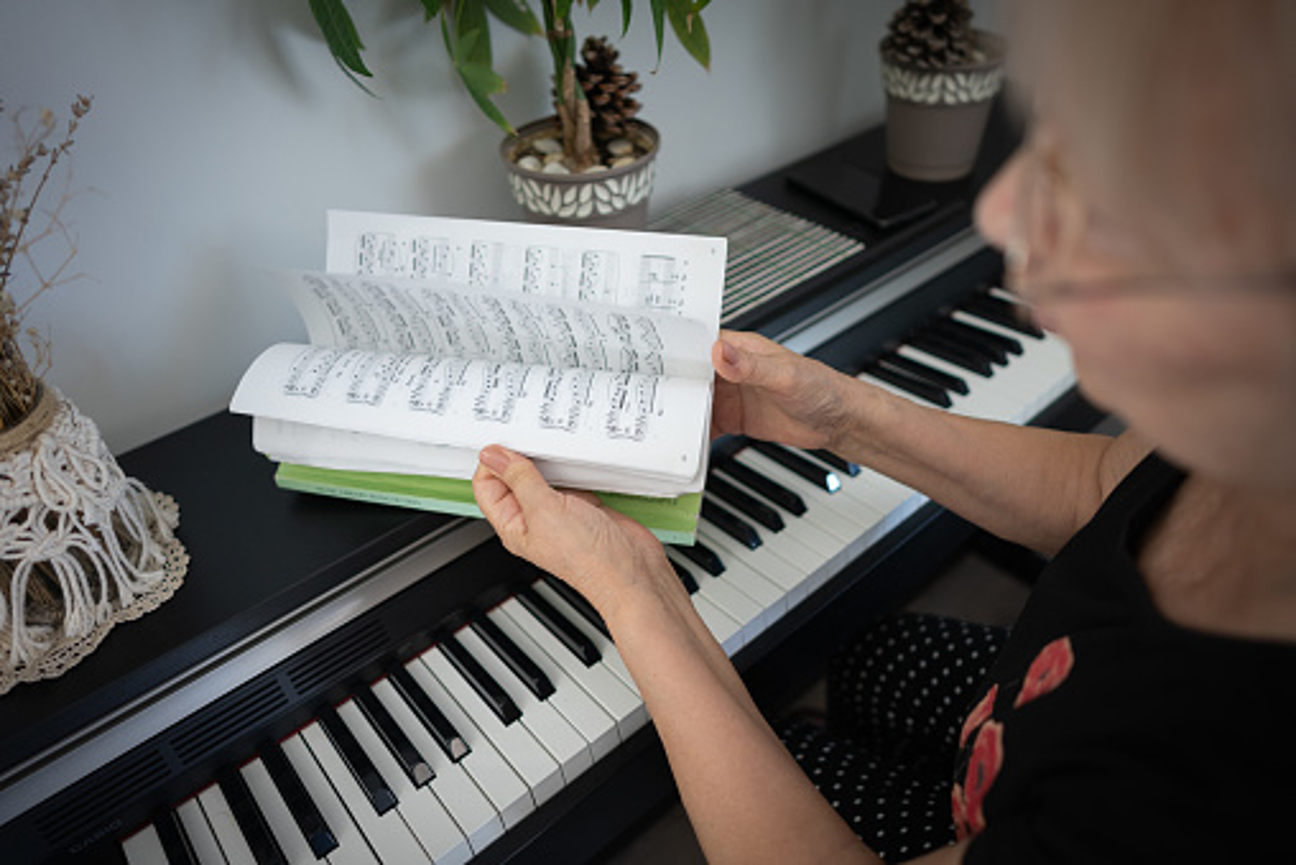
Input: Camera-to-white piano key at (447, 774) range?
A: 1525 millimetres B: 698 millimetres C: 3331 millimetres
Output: B
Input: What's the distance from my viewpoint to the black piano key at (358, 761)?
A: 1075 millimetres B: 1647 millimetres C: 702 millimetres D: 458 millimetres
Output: C
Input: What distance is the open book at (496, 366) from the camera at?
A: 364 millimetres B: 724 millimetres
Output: B
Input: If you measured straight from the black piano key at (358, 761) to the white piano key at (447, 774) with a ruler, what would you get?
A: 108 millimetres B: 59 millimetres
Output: B
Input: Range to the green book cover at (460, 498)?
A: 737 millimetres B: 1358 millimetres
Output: A
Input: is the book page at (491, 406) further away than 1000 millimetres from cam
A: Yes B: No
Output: B
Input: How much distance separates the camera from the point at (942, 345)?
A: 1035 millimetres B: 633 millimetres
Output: A
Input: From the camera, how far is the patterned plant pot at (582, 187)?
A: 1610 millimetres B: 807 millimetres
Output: B
